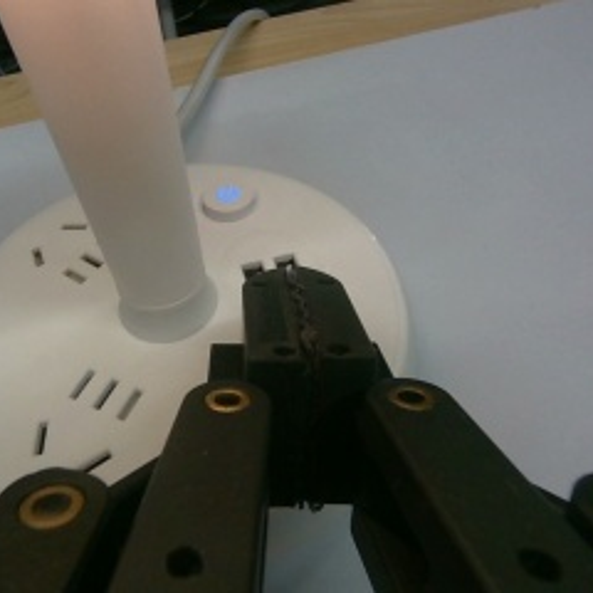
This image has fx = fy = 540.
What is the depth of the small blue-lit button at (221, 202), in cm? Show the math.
Actual size ~ 1.4 cm
Edges: (203, 202), (253, 202)
Size in pixels = 253 - 203 = 50 px
Distance from the camera = focal length * actual size / size in pixels = 540 * 1.4 / 50 = 15.1 cm
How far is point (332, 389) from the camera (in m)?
0.08
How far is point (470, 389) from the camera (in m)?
0.14
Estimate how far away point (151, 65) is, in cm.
8.5
